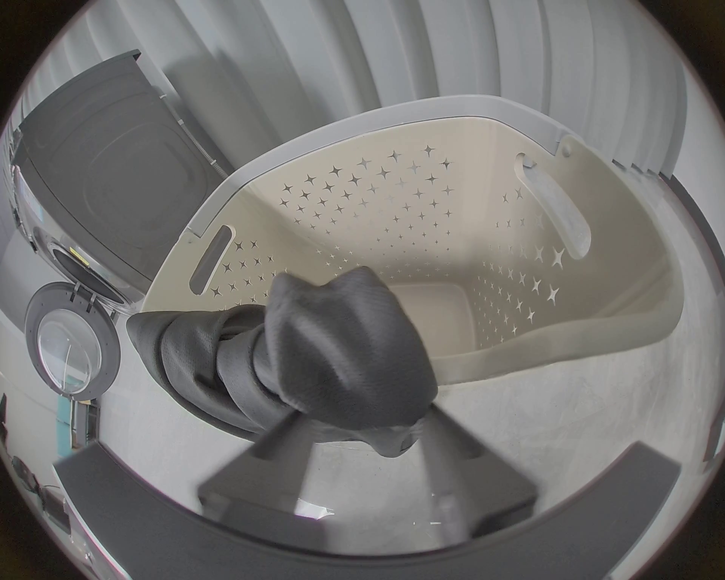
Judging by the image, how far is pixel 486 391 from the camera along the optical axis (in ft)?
0.961

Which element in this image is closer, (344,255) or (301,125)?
(344,255)

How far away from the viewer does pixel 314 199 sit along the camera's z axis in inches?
10.98

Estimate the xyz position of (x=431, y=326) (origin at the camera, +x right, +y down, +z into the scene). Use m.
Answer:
(0.144, 0.077, 0.390)

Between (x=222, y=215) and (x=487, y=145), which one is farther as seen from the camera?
(x=222, y=215)

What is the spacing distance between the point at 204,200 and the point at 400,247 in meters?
0.498

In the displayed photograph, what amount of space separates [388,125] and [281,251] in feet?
0.851

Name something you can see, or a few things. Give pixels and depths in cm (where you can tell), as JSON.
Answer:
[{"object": "dark grey garment", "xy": [332, 355]}, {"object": "cream laundry basket", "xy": [468, 226], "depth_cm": 26.7}]

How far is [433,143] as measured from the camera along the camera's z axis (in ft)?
0.622

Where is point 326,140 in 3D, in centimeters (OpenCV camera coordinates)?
(-4.4, -18.4, 20.7)

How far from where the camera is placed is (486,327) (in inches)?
11.44

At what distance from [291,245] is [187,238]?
17.7 cm

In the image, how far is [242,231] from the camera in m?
0.267

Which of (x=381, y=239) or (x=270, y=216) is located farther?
(x=381, y=239)

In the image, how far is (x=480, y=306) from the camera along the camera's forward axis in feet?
1.046

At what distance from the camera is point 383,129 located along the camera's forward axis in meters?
0.188

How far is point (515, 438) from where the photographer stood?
230 millimetres

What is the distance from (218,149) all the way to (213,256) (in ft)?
1.798
